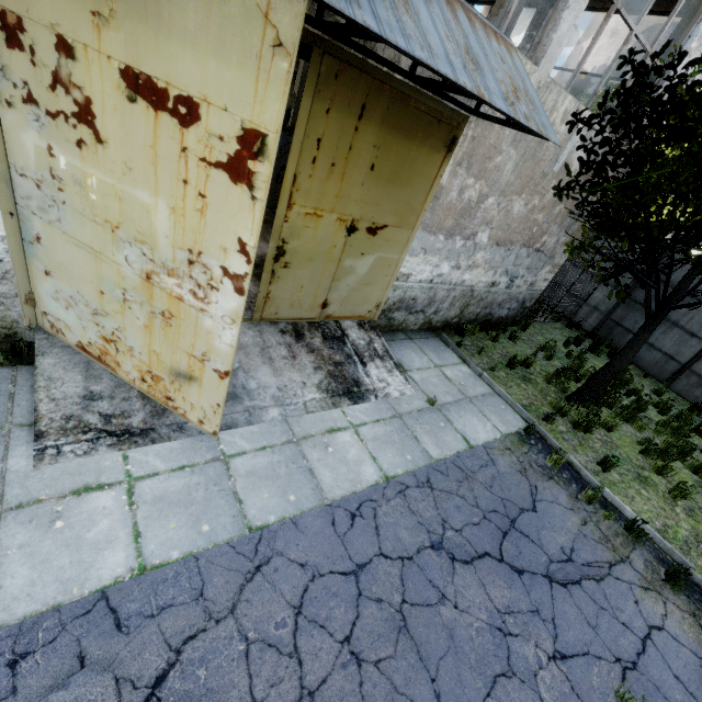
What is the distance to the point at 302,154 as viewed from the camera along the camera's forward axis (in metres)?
4.71

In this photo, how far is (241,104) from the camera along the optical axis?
232cm

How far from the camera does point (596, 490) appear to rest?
20.9 ft

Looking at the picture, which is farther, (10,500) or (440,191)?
(440,191)

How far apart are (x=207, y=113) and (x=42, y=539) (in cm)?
383

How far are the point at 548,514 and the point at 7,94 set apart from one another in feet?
26.5

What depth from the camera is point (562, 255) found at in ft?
33.4

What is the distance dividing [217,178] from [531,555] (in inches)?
225

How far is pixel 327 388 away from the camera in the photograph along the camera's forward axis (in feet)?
19.4

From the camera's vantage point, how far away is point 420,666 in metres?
3.36

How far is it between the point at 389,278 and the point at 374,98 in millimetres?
3123

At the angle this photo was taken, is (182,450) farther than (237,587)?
Yes

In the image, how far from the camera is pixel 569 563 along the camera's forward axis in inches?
193

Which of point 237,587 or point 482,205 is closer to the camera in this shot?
point 237,587

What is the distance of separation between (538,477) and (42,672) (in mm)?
6545

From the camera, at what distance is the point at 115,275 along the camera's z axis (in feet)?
11.5

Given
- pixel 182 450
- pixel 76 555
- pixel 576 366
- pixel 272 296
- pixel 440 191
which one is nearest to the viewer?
pixel 76 555

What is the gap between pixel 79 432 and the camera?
392cm

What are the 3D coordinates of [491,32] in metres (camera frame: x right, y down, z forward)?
(1.90, -4.29, 4.72)

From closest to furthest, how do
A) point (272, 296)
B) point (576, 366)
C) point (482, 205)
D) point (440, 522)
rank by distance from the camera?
point (440, 522) < point (272, 296) < point (482, 205) < point (576, 366)

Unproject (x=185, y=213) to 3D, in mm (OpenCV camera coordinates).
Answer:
(-1342, -1119, 2854)

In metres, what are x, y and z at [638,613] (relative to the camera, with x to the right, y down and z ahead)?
(3.81, 3.48, 4.64)

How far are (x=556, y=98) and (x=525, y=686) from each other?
862cm
